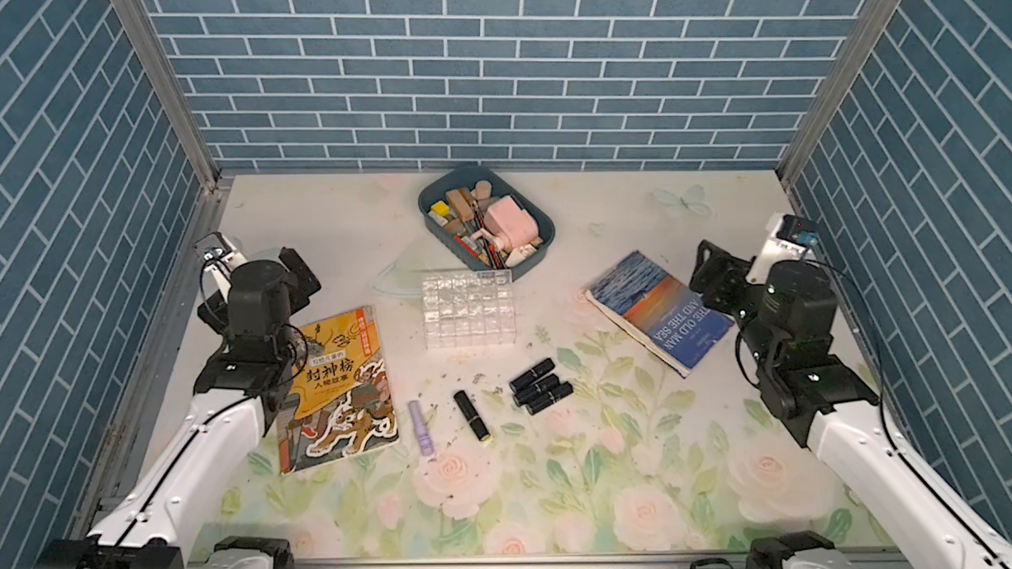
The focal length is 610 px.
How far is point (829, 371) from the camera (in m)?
0.624
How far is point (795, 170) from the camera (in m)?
1.247
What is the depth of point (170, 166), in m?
1.133
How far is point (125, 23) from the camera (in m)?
0.979
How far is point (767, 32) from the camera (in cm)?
102.9
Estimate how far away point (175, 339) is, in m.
0.998
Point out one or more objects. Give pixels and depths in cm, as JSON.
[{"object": "black lipstick gold band", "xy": [480, 428], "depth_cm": 89.7}, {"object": "pink compact in bin", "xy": [505, 218], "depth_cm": 106.8}, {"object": "teal plastic storage bin", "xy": [478, 215], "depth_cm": 111.7}]
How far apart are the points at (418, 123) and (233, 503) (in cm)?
71.0
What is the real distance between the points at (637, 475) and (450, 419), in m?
0.278
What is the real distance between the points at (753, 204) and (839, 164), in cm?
16.5
